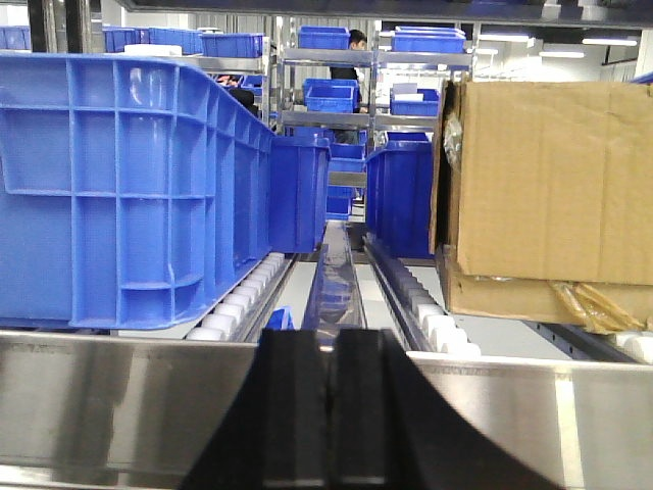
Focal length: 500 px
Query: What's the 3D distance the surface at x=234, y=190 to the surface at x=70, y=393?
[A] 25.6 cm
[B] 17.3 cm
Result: [A] 25.6 cm
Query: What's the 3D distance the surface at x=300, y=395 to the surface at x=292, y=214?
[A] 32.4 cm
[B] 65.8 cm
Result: [B] 65.8 cm
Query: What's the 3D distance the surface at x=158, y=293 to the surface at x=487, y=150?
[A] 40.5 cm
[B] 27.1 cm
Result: [B] 27.1 cm
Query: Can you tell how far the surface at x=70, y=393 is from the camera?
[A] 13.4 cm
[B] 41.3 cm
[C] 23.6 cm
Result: [C] 23.6 cm
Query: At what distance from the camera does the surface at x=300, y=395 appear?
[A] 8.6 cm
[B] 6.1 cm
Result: [A] 8.6 cm
